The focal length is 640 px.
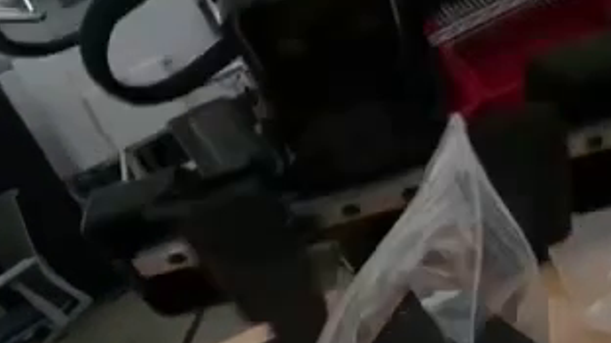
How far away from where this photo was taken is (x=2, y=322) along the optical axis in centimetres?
343.8

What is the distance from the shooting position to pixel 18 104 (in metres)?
5.262

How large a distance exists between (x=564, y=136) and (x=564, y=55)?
2.5 cm

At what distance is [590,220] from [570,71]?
30.9 cm

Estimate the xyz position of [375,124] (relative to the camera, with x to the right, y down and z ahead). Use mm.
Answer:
(22, -15, 200)

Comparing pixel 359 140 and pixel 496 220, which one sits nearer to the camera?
pixel 496 220

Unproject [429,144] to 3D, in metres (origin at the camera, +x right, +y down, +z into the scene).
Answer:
(0.040, -0.009, 0.200)

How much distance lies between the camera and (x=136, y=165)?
534.1 cm

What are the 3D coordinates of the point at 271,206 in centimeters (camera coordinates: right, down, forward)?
(-0.9, 1.0, 18.7)

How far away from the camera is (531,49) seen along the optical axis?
6.838ft

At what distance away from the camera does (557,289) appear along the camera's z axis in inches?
22.61

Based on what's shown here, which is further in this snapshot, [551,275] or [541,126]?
[551,275]

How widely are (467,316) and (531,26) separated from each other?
2.176 metres

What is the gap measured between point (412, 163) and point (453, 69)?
1964 millimetres

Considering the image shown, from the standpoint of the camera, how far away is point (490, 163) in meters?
0.173

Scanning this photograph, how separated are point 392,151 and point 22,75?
217.24 inches

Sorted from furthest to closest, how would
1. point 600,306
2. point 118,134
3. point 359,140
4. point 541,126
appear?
point 118,134 > point 600,306 > point 359,140 > point 541,126

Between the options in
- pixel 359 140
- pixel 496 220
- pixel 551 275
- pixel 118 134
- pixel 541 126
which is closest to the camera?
pixel 496 220

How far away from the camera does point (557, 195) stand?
18.2 centimetres

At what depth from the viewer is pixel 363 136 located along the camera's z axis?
0.201 meters

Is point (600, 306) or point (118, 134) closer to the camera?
point (600, 306)

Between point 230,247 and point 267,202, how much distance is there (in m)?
0.017

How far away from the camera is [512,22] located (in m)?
2.063
